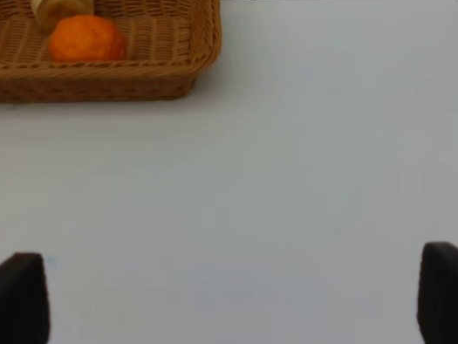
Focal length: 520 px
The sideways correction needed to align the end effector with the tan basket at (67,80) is 14.1 centimetres left.
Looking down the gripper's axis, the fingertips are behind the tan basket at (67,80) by 38.1 centimetres.
